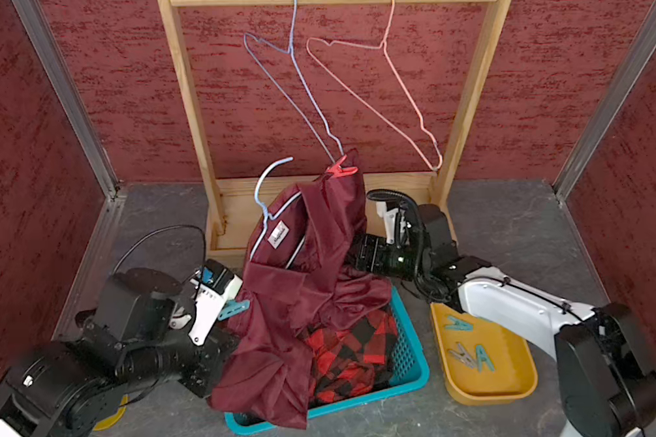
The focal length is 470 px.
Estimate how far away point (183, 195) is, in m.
1.216
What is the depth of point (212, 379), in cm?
53.3
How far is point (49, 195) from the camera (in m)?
1.004
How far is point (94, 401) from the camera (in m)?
0.398
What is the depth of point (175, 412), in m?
0.869
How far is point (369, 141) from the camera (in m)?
1.156
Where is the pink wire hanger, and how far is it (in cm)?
(437, 169), 78.5 cm
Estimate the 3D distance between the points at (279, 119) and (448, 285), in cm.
61.1
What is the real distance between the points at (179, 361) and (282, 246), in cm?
20.0
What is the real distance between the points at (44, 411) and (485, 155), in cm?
108.2
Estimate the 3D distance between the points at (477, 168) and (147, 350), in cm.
97.9
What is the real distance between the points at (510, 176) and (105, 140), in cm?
103.4
